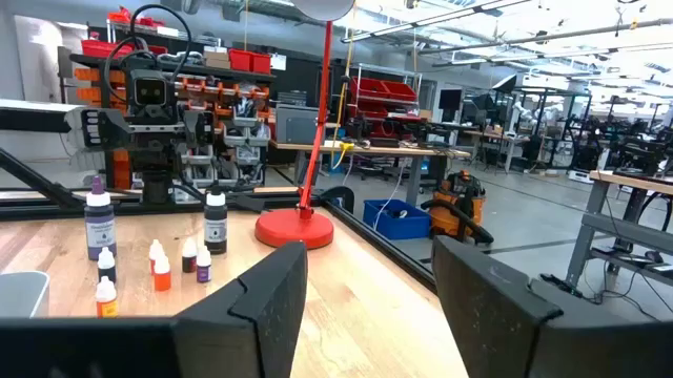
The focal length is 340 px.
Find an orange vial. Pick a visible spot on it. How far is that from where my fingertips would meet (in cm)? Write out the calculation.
Where the fingertips would meet: at (371, 250), depth: about 10.9 cm
Orange vial: at (162, 267), depth: about 42.3 cm
Forward = object depth - fingertip depth = 42.3 - 10.9 = 31.4 cm
Right of the fingertips: about -23.1 cm
Down from the fingertips: about 7.5 cm
Total distance = sqrt(forward^2 + right^2 + down^2) = sqrt(31.4^2 + (-23.1)^2 + 7.5^2) = 39.7 cm
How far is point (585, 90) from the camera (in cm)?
547.3
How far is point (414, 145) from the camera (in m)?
3.31
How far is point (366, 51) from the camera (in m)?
5.54
